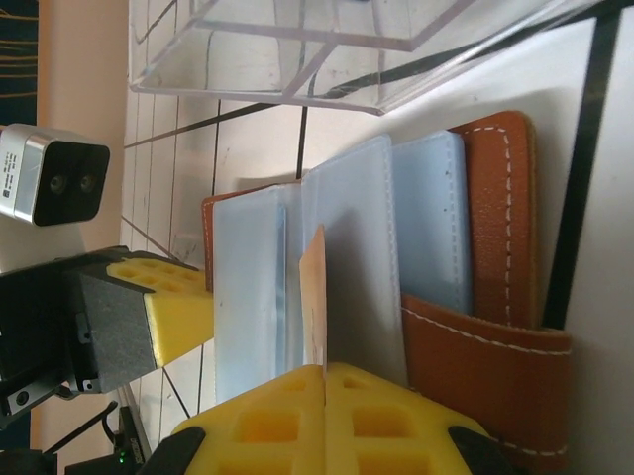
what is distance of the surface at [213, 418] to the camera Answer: 2.6 inches
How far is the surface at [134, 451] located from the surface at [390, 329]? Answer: 16.9 inches
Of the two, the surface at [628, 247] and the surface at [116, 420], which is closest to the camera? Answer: the surface at [628, 247]
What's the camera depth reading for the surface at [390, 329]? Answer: 3.5 inches
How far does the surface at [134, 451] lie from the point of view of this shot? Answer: 16.0 inches
